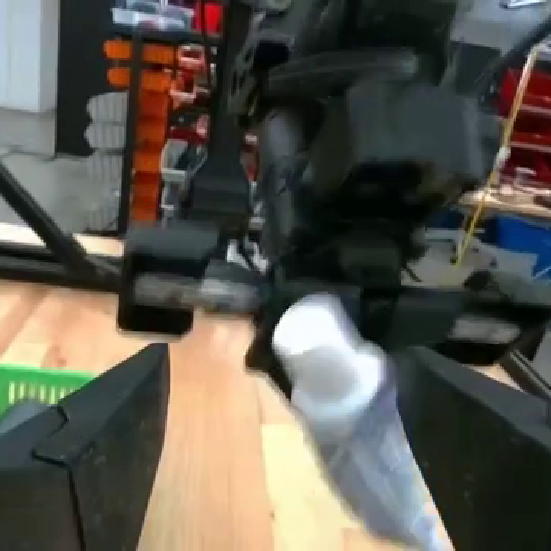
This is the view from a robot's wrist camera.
For the TCP to aim directly at the green tray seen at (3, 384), the required in-plane correction is 172 mm to the left and 136 mm down.
Moving straight along its axis, the tool tip reaches the level of the green tray after 199 mm.
